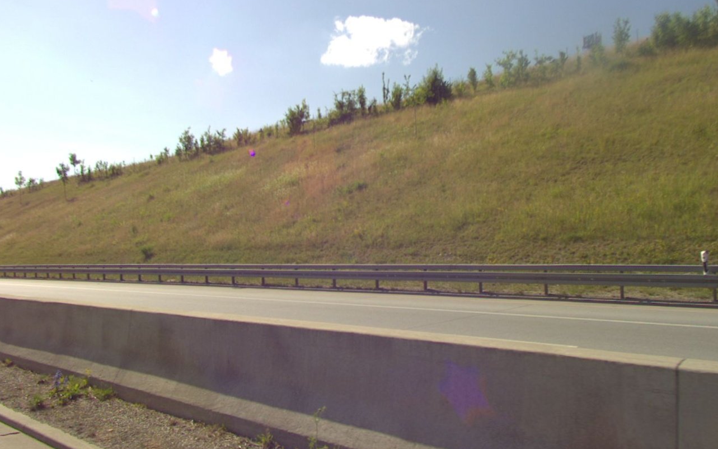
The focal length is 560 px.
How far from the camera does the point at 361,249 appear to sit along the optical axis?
2501cm

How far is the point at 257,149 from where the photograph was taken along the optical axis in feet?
196

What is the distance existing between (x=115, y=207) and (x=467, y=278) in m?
46.6

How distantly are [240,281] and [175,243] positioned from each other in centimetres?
1215

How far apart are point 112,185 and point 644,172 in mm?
68566

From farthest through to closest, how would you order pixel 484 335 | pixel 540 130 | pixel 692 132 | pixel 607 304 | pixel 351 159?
pixel 351 159 → pixel 540 130 → pixel 692 132 → pixel 607 304 → pixel 484 335

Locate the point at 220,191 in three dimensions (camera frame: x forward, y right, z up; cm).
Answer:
(4616, -1162, 268)

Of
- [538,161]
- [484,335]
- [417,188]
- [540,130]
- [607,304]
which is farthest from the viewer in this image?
[540,130]

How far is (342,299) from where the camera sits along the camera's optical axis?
17455 millimetres

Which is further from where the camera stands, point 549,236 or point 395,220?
point 395,220

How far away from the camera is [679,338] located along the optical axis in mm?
8799

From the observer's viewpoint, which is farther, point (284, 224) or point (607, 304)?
point (284, 224)

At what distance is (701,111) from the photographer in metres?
26.0

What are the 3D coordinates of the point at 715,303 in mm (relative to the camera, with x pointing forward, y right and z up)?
(13908, 8466, -1841)

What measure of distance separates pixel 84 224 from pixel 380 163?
32.6m

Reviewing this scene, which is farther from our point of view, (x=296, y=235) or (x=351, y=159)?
(x=351, y=159)

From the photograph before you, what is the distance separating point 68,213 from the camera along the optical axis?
208 feet

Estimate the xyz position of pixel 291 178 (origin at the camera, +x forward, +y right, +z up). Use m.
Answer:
(40.43, -4.94, 3.23)

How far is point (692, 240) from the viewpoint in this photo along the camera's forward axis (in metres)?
17.5

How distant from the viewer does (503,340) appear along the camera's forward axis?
850 cm

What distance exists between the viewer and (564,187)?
24.1 m

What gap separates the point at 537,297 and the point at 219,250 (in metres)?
19.9

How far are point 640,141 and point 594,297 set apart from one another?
1319 centimetres
